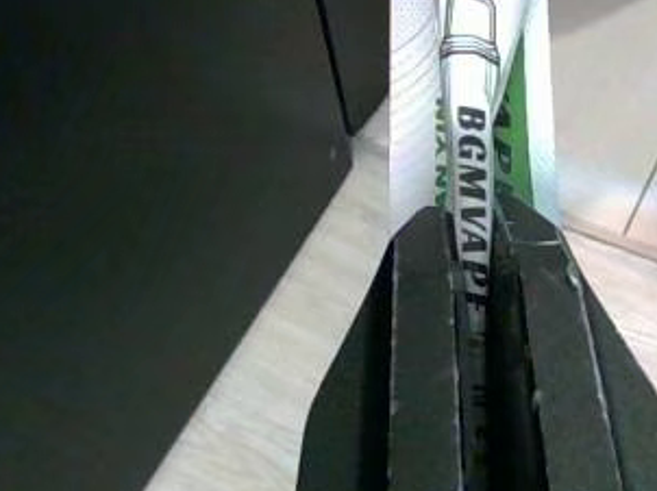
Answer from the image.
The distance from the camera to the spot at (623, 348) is 7.9 cm.
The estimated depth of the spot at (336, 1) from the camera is 94.6 cm.
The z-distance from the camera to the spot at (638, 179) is 103.6 cm.
